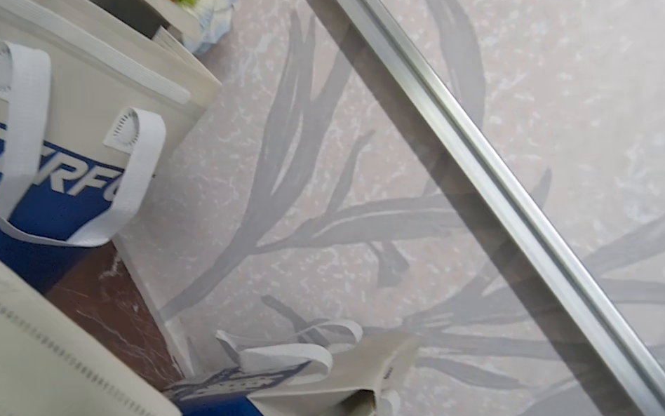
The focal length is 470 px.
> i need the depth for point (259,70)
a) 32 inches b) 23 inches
b
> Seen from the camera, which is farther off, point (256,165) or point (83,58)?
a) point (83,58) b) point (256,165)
b
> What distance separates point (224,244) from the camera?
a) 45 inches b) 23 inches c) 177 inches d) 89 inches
b
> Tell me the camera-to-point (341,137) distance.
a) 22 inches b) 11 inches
a
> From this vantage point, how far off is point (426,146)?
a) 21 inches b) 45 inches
a
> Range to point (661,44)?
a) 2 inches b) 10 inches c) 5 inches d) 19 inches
d
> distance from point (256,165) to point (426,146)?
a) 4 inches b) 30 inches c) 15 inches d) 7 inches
d
